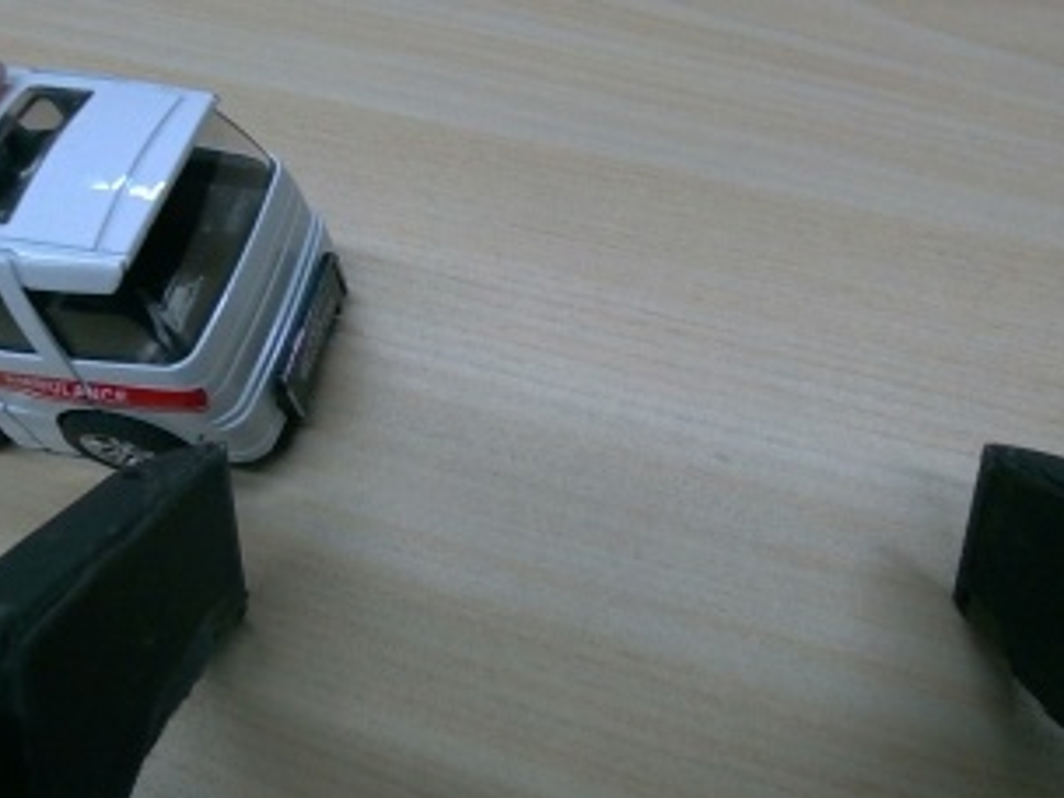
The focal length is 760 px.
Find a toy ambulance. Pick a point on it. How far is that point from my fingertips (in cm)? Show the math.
Where the fingertips would meet: pixel (590, 464), depth ~ 11.2 cm
Toy ambulance: pixel (85, 288), depth ~ 7.6 cm
Forward = object depth - fingertip depth = 7.6 - 11.2 = -3.6 cm
Right of the fingertips ~ -5.4 cm
Down from the fingertips ~ -2.0 cm
Distance = sqrt(forward**2 + right**2 + down**2) = sqrt((-3.6)**2 + (-5.4)**2 + (-2.0)**2) = 6.8 cm
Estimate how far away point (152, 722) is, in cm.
6.7
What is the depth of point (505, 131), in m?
0.139
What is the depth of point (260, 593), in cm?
9.8
